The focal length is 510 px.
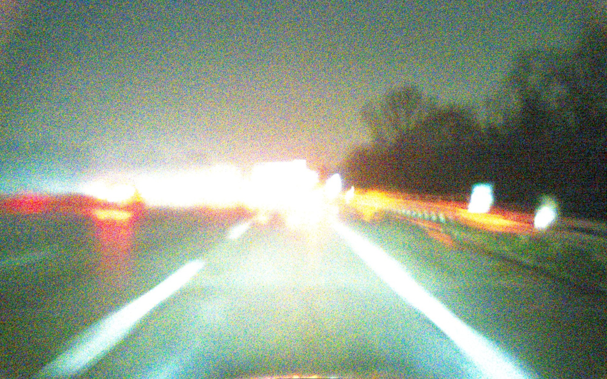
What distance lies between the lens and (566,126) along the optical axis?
28.1 m

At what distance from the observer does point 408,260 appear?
1140 centimetres

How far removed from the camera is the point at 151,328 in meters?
5.72

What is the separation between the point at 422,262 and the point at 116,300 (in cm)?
632

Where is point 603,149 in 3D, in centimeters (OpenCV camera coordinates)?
(1279, -153, 2214)

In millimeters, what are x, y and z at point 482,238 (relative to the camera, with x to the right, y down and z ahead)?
(5207, 1485, 15233)

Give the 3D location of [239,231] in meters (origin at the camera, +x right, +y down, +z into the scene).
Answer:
(-2.46, 1.55, 18.22)

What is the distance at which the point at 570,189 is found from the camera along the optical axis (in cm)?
1211

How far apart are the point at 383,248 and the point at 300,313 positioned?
728 centimetres

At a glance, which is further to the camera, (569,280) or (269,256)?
(269,256)

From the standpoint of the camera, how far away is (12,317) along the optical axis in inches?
236

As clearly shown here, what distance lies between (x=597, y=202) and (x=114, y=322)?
20.6 metres

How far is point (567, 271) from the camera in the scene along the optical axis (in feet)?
32.5

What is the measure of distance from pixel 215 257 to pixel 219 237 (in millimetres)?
5103

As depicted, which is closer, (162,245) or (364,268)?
(364,268)

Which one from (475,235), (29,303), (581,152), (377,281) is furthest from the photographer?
(581,152)

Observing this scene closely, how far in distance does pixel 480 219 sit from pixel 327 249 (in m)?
7.32

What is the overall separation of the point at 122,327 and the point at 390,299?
3.61m

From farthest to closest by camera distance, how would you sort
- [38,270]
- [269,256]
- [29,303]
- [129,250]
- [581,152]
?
[581,152]
[129,250]
[269,256]
[38,270]
[29,303]

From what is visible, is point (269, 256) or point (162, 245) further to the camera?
point (162, 245)

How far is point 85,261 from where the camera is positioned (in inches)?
416

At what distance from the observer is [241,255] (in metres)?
11.8

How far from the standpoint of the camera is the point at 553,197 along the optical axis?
12.2 metres
